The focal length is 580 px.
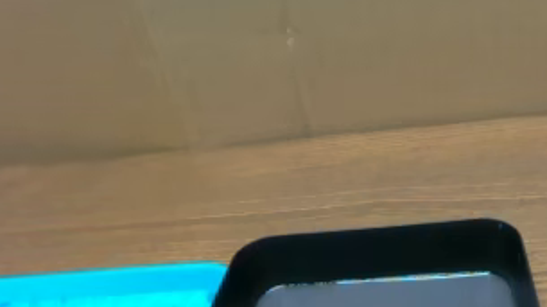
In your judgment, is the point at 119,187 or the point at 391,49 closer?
the point at 391,49

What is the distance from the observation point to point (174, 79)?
0.657 metres

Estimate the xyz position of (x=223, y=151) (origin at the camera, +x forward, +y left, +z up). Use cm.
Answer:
(66.5, 5.4, 0.2)

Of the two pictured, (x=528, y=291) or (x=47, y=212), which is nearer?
(x=528, y=291)

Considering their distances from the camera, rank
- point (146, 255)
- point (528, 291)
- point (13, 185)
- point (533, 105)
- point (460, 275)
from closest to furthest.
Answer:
1. point (528, 291)
2. point (460, 275)
3. point (146, 255)
4. point (533, 105)
5. point (13, 185)

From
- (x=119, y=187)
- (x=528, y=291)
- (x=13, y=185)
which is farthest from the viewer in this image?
(x=13, y=185)

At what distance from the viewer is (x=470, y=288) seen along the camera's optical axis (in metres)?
0.361

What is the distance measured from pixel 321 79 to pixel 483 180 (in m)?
0.208

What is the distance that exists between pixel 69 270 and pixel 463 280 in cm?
32.7

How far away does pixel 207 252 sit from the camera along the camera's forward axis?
48.5cm

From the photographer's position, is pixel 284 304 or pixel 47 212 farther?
pixel 47 212

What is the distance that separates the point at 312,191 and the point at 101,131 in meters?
0.308

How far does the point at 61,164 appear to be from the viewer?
0.742 m

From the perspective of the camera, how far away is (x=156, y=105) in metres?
0.679

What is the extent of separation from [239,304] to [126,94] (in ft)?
1.213

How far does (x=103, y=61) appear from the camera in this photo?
0.669 m

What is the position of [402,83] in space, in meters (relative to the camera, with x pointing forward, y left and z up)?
(0.592, -0.134, 0.072)

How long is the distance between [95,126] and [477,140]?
1.449ft

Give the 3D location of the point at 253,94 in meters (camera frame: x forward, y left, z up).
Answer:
(0.641, 0.019, 0.064)

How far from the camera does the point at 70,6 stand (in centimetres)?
64.5

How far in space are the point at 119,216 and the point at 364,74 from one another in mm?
281

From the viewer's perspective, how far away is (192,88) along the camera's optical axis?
65.8 centimetres

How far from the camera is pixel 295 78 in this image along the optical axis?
2.031 ft
